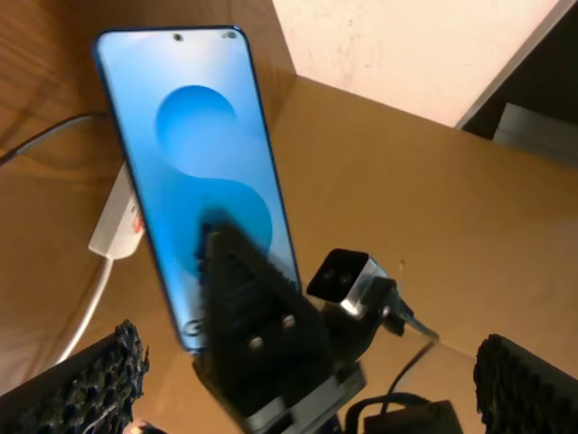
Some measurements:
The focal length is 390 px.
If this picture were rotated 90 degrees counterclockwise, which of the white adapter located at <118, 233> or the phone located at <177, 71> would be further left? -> The phone.
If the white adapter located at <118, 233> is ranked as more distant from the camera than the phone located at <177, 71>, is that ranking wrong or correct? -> Correct.
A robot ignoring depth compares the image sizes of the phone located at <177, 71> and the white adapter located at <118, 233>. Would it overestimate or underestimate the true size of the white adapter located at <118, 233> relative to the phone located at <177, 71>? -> Underestimate.
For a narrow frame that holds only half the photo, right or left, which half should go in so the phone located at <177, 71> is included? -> Left.
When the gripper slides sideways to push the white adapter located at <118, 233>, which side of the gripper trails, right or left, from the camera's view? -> Right.
